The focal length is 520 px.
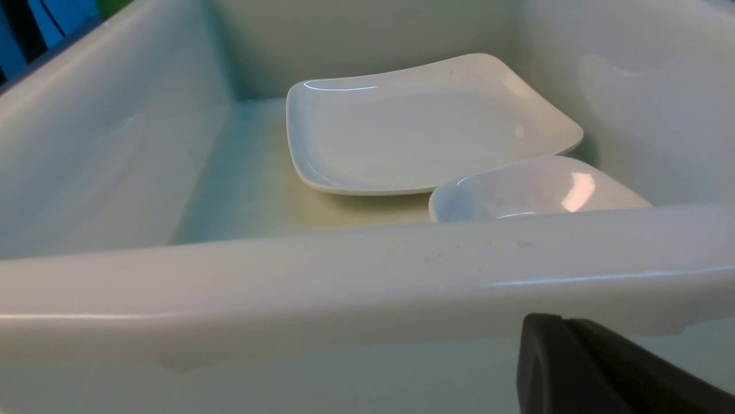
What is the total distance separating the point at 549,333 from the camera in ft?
0.293

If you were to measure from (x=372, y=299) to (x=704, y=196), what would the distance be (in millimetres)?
236

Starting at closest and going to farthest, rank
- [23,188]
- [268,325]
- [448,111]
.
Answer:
[268,325] < [23,188] < [448,111]

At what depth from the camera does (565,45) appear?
1.430ft

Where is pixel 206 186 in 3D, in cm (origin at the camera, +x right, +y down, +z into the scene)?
(-14.1, -2.3, 44.7)

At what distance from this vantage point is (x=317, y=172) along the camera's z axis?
1.457 ft

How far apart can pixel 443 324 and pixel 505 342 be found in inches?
0.71

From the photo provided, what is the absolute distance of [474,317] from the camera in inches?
5.17

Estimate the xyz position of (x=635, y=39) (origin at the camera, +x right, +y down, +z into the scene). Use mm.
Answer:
(171, -112, 335)

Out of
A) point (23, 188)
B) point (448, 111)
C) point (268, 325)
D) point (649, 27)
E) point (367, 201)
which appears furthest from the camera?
point (448, 111)

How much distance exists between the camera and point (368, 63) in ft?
1.892

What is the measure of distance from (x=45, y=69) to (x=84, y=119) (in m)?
0.037

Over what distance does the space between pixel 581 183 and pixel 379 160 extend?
172 millimetres

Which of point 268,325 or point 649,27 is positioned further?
point 649,27

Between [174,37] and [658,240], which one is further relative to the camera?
[174,37]

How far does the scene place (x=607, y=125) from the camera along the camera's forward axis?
0.376 meters

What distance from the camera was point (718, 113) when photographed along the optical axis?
0.867ft

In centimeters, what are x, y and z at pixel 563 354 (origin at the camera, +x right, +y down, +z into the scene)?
(3.1, 2.3, 8.5)

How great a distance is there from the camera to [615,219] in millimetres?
143

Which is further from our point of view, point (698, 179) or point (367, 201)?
point (367, 201)

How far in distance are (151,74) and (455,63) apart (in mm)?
312

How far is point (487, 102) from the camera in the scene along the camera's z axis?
0.522 meters
